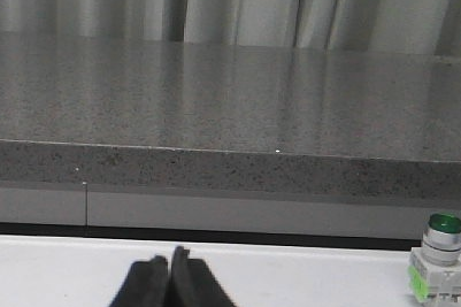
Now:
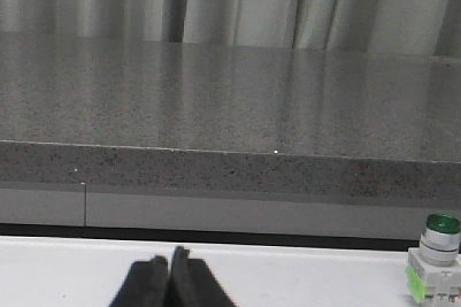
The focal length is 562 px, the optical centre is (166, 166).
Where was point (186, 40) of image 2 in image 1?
[187, 40]
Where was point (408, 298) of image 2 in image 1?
[411, 297]
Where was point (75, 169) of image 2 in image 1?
[76, 168]
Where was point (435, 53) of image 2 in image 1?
[435, 53]
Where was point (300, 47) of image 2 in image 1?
[301, 47]
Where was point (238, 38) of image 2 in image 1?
[239, 37]
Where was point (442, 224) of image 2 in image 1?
[444, 224]
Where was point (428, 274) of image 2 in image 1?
[430, 273]
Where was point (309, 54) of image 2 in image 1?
[311, 54]
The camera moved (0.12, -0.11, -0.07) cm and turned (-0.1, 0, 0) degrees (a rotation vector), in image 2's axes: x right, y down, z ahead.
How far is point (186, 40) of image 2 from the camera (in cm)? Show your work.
In image 1: (187, 40)
Lens distortion: small
Without the rotation = (187, 40) rotated by (0.1, 0, 0) degrees = (187, 39)
Disparity in x = 187 - 186 = 1 px, too small to triangulate
Estimated depth ≈ 108.2 cm
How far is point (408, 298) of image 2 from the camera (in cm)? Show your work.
In image 1: (411, 297)
Lens distortion: small
Without the rotation = (411, 297) rotated by (0.1, 0, 0) degrees = (411, 296)
Disparity in x = 411 - 408 = 3 px, too small to triangulate
Estimated depth ≈ 47.5 cm
